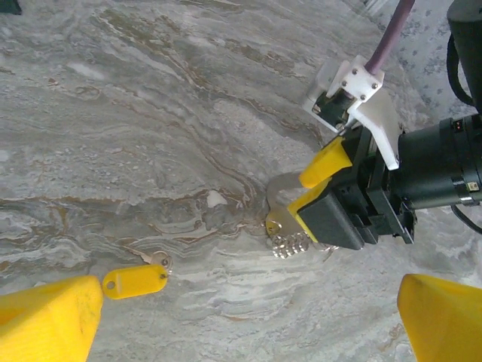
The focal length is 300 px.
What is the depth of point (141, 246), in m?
0.25
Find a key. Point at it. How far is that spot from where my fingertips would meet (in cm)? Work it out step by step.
Where the fingertips would meet: pixel (248, 292), depth: about 9.3 cm
Key: pixel (136, 281), depth: about 23.1 cm
Ahead = object depth - fingertip depth = 23.1 - 9.3 = 13.8 cm
Right of the fingertips: about -8.6 cm
Down from the fingertips: about 4.3 cm
Total distance = sqrt(ahead^2 + right^2 + down^2) = sqrt(13.8^2 + (-8.6)^2 + 4.3^2) = 16.8 cm
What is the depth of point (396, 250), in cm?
40.4
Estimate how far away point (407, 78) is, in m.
0.67
